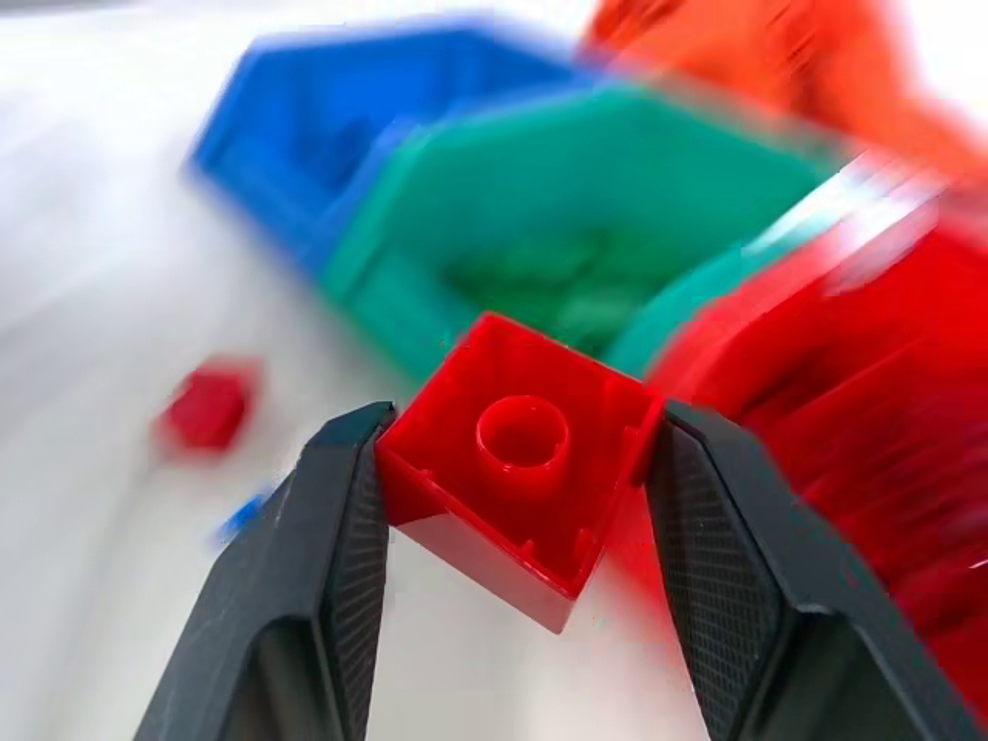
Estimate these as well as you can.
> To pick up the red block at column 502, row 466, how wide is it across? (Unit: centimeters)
3.2 cm.
